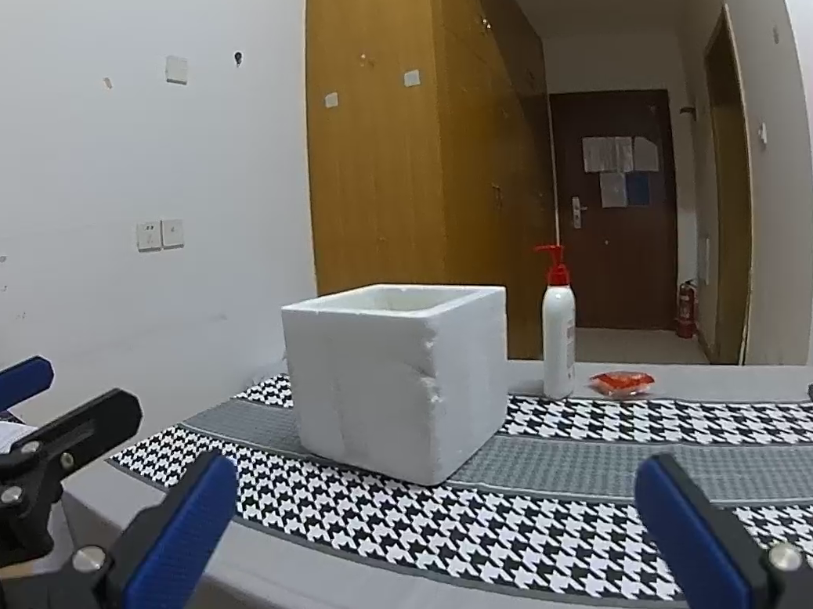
### Which way must the small red packet move to be centred horizontally in the photo, right or left?
[A] left
[B] right
A

### The white foam box at (396, 372) doesn't move. Which way, right or left, does the small red packet need to travel in the image to reach it?
[A] left
[B] right
A

### Check this for me: is the white foam box at (396, 372) wider than 10 centimeters?
[A] Yes
[B] No
A

### Seen from the camera, does the small red packet appear farther or closer than the white foam box at (396, 372)?
[A] farther
[B] closer
A

